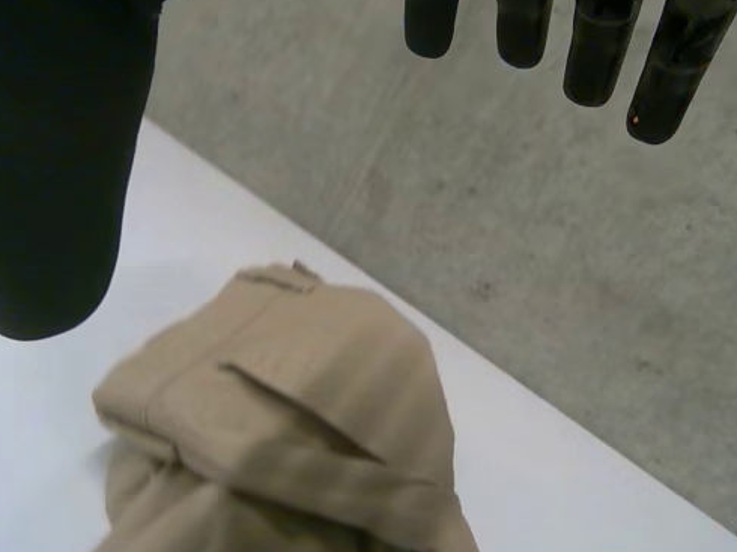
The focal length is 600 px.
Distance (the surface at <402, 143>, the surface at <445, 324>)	23.1 centimeters
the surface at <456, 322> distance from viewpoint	74.4 centimeters
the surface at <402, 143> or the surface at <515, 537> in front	the surface at <515, 537>
